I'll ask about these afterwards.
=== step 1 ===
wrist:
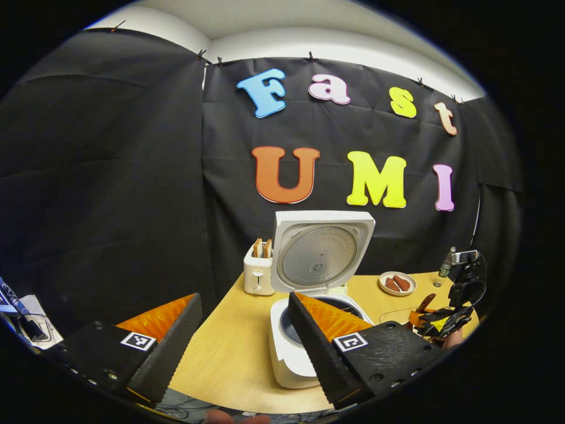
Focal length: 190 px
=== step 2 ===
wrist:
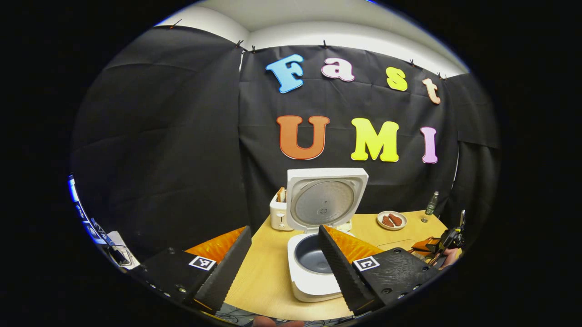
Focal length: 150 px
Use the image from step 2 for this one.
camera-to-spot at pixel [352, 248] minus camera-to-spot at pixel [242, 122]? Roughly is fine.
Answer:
about -75 cm
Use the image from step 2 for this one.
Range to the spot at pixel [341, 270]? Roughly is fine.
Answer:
about 7 cm
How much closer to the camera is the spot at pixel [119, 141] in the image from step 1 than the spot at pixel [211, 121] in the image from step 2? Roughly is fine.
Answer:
25 cm
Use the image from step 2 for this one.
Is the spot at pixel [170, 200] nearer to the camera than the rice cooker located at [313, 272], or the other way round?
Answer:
the rice cooker located at [313, 272]
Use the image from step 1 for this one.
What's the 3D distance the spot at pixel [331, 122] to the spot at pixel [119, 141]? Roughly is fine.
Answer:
about 91 cm
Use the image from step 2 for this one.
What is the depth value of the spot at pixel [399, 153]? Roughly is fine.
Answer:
about 75 cm
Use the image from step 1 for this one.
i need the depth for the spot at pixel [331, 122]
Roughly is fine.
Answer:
about 81 cm
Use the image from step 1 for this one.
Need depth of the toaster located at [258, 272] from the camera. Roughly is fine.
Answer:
about 59 cm
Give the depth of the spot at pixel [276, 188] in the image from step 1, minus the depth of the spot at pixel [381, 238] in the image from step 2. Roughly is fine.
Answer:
38 cm
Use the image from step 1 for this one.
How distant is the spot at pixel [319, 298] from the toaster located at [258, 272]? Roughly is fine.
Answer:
about 23 cm
